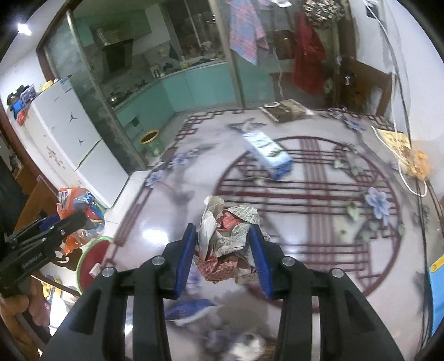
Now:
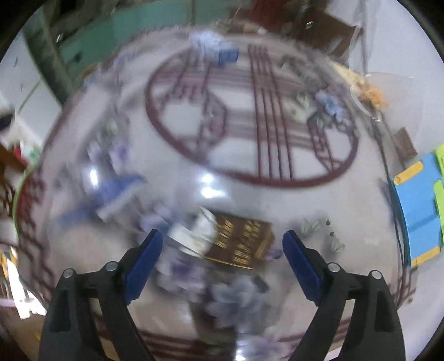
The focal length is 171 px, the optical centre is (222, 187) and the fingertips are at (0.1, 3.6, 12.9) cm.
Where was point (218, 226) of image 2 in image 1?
[265, 349]
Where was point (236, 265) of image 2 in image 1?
out of view
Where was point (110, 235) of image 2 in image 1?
[186, 338]
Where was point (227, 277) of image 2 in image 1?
out of view
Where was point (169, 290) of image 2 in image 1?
out of view
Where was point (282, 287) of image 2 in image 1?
out of view
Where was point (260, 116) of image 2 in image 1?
[313, 246]
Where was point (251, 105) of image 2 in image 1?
[306, 234]
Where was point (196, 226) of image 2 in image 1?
[250, 346]
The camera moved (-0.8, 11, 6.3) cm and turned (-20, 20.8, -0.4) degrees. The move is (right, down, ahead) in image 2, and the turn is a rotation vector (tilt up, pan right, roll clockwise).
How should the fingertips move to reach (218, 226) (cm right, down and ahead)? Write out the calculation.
Same point in image 1: (265, 349)
Lens distortion: too large to triangulate
Depth by eye: about 14.4 cm
Right of the camera = (x - centre x) * depth / focal length = (218 - 222) * 14.4 / 171 = -0.3 cm
Down from the camera = (y - centre y) * depth / focal length = (226 - 187) * 14.4 / 171 = 3.3 cm
From the fingertips = (right, down, depth) - fingertips = (-0.3, 3.3, 14.4) - (0.1, 3.6, 12.9) = (-0.4, -0.3, 1.5) cm
Would the fingertips close on that exact spot? no
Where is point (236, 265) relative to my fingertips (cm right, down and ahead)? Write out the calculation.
Same point in image 1: out of view, so can't triangulate
Depth by eye: about 14.2 cm
Right of the camera: about 1.2 cm
Down from the camera: about 7.1 cm
From the fingertips = (right, down, depth) - fingertips = (1.2, 7.1, 14.2) - (0.1, 3.6, 12.9) = (1.1, 3.5, 1.3) cm
Would the fingertips close on that exact spot? no
